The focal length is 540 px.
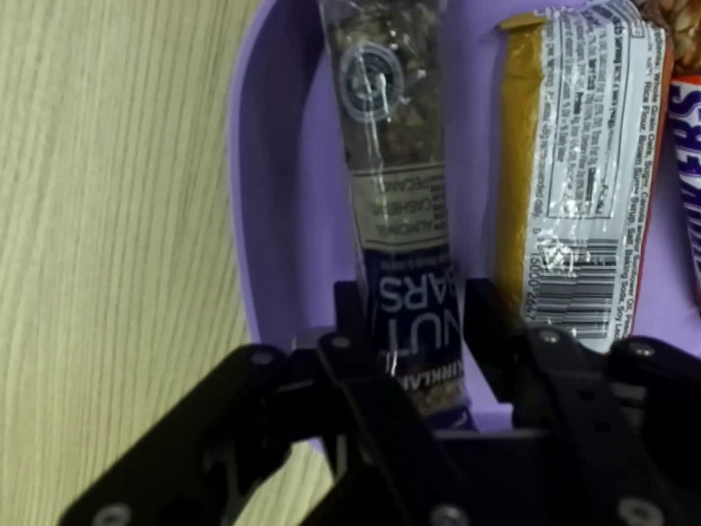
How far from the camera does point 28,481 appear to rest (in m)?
0.22

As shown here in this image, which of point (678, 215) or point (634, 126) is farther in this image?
point (678, 215)

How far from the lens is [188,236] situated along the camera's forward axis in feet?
0.65

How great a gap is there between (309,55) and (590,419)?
0.14 m

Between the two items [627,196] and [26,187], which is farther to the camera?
[26,187]

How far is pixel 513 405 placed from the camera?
0.14m

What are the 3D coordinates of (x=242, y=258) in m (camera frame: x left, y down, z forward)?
(0.035, -0.001, 0.172)

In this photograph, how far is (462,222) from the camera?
0.19 m

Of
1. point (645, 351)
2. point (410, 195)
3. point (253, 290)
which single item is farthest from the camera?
point (253, 290)

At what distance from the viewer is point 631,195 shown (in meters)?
0.16

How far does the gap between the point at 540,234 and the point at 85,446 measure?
0.20m

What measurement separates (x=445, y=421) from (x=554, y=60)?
11.0cm

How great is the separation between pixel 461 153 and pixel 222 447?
0.13 m

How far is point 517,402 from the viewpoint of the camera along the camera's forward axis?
0.14m

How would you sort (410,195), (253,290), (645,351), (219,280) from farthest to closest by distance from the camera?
(219,280) → (253,290) → (410,195) → (645,351)

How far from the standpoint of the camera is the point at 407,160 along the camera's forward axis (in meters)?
0.15

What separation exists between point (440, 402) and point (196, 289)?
0.10m

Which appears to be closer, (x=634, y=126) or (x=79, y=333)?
(x=634, y=126)

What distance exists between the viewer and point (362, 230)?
157mm

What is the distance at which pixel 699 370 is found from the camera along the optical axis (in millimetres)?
115

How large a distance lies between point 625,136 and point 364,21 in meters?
0.08

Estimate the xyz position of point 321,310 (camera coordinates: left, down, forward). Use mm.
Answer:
(11, 18, 201)

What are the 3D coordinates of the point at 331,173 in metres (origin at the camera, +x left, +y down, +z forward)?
(0.007, -0.032, 0.190)
